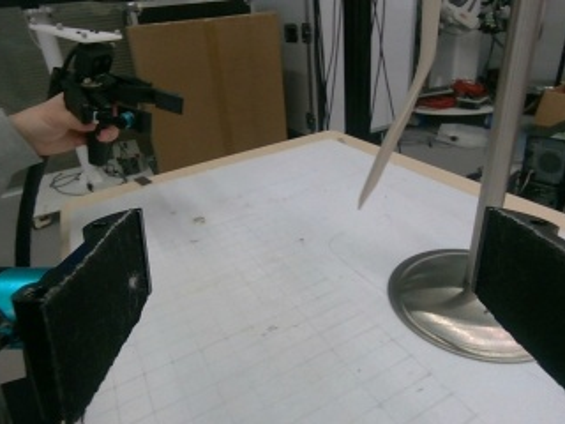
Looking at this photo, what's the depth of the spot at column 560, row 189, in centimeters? Around 150.3cm.
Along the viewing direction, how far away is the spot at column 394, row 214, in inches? Around 19.5in.
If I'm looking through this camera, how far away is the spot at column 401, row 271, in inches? Around 15.3in.
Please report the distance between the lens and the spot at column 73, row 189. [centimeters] Around 219.6cm.
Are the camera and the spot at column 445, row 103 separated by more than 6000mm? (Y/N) N.
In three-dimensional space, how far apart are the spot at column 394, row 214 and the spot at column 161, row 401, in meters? Around 0.346m.
